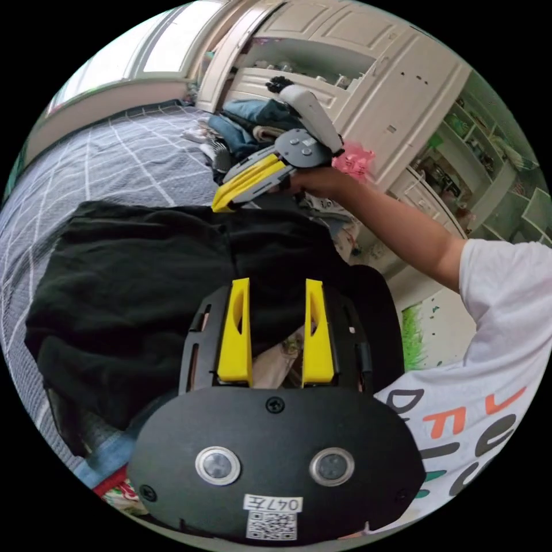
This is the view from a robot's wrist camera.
What's the distance to the surface at x=322, y=205 from the camera position?
Answer:
Roughly 51.0 cm.
Looking at this photo, would you say the surface at x=148, y=319 is nearer to the camera than the surface at x=376, y=320? Write 1 for yes and 0 for no.
Answer:
1
how about the surface at x=193, y=234, is it farther than 10 cm from the camera
Write 1 for yes and 0 for no.
Answer:
1
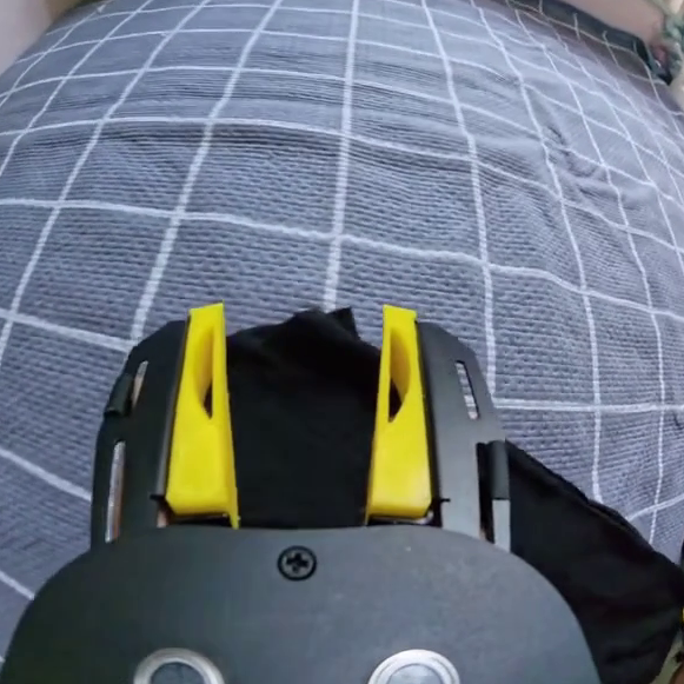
What's the distance to the surface at x=324, y=392 from the camera position?
Answer:
Roughly 31.5 cm.
Looking at this photo, would you say the surface at x=513, y=274 is nearer to the camera than the surface at x=294, y=414? Write 1 for yes and 0 for no.
Answer:
0
how about the surface at x=259, y=199, is it farther than 24 cm from the camera
Write 1 for yes and 0 for no.
Answer:
1
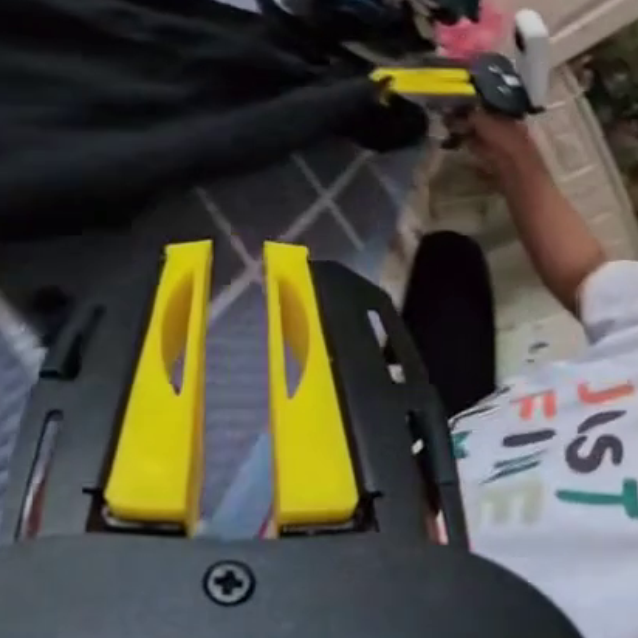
What's the distance to the surface at x=236, y=387 from the camera position?
Answer:
Roughly 28.9 cm.
Looking at this photo, would you say the surface at x=259, y=28 is nearer to the camera than the surface at x=10, y=209? Write 1 for yes and 0 for no.
Answer:
0
how about the surface at x=90, y=110, is it farther than 50 cm from the camera
Write 1 for yes and 0 for no.
Answer:
0
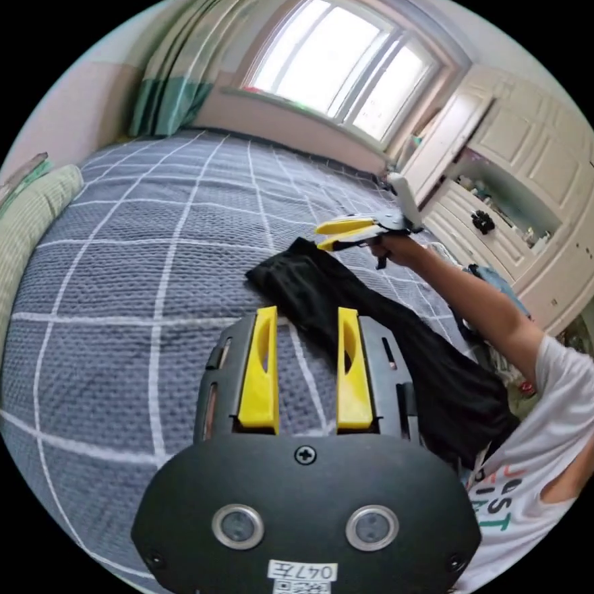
What's the distance to the surface at x=385, y=275 from the camera position?
Answer:
Roughly 58.0 cm.
Looking at this photo, would you say the surface at x=141, y=289 is nearer to the camera than the surface at x=422, y=365? Write 1 for yes and 0 for no.
Answer:
1
how about the surface at x=460, y=234, is it farther than 70 cm from the camera
Write 1 for yes and 0 for no.
Answer:
1
